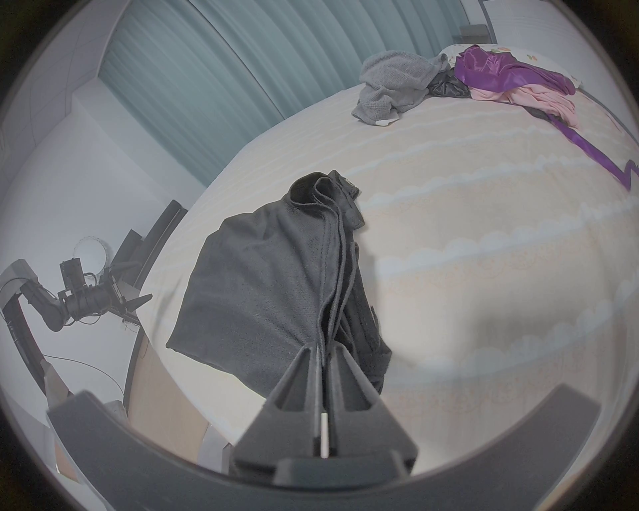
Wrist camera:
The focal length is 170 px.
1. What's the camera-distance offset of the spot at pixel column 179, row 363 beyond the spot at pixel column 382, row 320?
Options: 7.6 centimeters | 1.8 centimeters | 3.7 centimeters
7.6 centimeters
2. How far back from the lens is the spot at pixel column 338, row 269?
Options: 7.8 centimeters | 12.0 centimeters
12.0 centimeters
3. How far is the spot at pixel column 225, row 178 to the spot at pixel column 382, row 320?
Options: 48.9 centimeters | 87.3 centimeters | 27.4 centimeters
87.3 centimeters
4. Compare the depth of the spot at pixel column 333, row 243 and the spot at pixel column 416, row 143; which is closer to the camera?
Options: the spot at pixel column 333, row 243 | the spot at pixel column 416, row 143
the spot at pixel column 333, row 243
